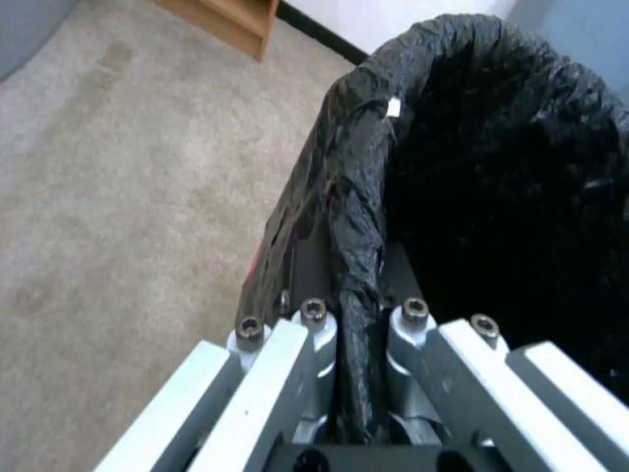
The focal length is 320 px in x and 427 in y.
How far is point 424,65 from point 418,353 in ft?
0.290

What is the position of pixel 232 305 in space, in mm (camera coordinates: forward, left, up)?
(486, 125, -81)

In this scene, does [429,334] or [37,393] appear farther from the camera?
[37,393]

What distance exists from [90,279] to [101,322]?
50 millimetres

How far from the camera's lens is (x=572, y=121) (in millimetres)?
171

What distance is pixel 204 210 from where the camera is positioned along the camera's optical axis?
1.813 ft

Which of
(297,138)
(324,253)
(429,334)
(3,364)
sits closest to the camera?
(429,334)

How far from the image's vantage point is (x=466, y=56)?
0.472 ft

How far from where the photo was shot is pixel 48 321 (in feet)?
1.198

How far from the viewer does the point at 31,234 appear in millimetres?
404

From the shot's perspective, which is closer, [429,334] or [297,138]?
[429,334]

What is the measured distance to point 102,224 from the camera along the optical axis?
17.89 inches

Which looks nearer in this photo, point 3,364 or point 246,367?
point 246,367

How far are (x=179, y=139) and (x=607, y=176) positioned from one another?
0.616 metres

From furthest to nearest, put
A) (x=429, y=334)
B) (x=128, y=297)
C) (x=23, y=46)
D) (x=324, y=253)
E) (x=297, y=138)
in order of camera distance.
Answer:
(x=297, y=138) → (x=23, y=46) → (x=128, y=297) → (x=324, y=253) → (x=429, y=334)

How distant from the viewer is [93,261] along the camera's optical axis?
423mm

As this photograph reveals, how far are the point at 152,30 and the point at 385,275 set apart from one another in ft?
2.826

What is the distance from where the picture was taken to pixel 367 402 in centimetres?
7.6

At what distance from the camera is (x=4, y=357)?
1.089 ft

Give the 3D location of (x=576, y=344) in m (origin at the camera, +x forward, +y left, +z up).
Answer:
(0.206, -0.169, -0.053)

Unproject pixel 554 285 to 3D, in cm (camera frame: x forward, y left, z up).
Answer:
(21.0, -15.8, -2.5)

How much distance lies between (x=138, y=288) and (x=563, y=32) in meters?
1.389

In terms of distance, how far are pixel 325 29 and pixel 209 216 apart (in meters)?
0.859
